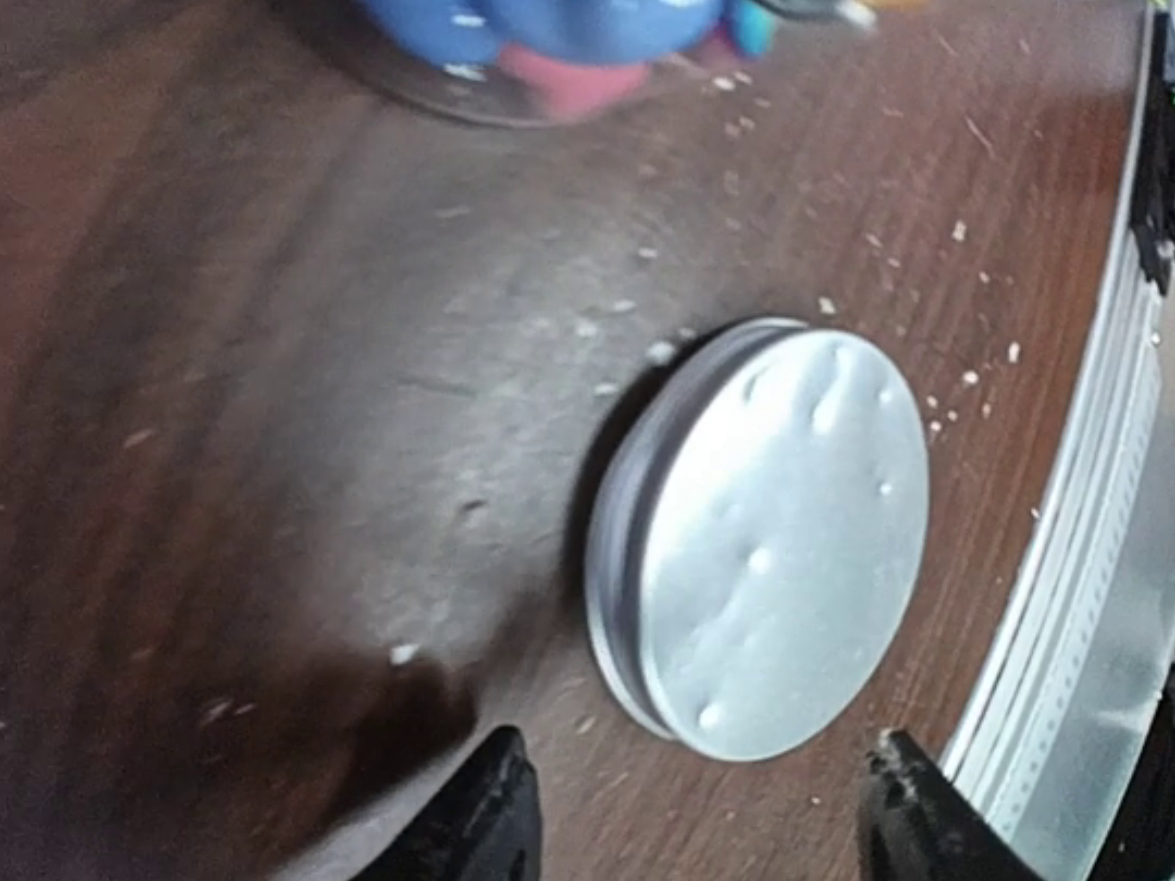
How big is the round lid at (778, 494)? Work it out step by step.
Actual size: about 7.7 cm
Edges: (670, 733), (851, 335)
Size in pixels = sqrt((851 - 670)^2 + (733 - 335)^2) = 437 px
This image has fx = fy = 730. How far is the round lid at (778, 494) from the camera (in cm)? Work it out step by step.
Depth = focal length * actual size / size in pixels = 730 * 7.7 / 437 = 12.9 cm
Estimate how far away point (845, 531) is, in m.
0.137
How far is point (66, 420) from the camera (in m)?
0.060
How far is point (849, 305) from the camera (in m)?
0.153
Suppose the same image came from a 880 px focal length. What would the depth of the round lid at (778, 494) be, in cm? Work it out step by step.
Depth = focal length * actual size / size in pixels = 880 * 7.7 / 437 = 15.5 cm
